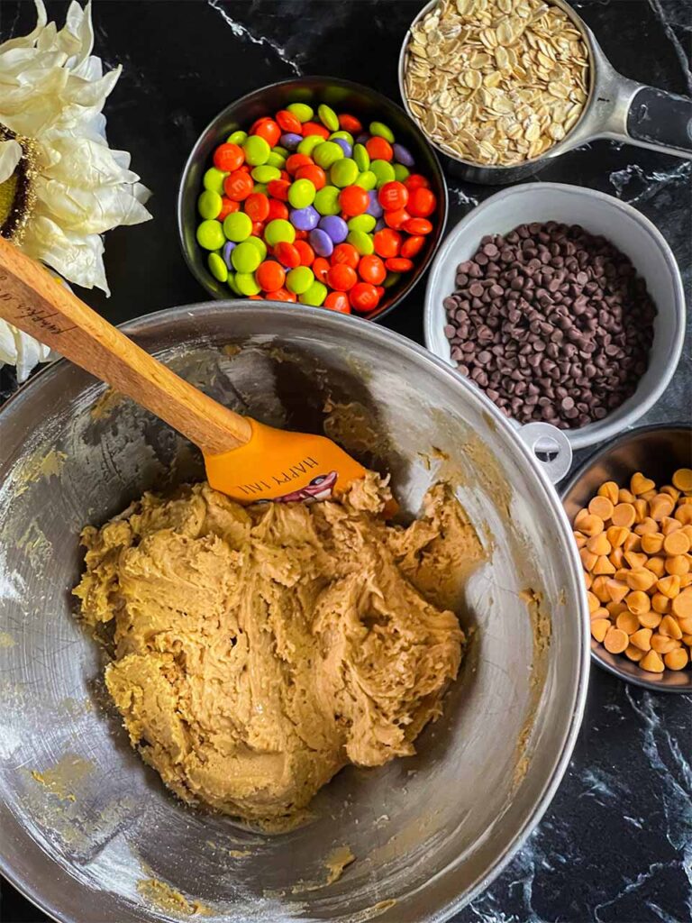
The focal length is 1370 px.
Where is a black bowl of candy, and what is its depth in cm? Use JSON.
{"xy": [312, 198], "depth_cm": 61.9}
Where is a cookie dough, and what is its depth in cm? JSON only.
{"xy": [277, 638], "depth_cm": 57.1}
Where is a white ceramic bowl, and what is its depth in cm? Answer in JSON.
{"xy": [598, 223], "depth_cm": 61.9}
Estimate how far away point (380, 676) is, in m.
0.562
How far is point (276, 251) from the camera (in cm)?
62.1
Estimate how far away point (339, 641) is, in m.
0.565
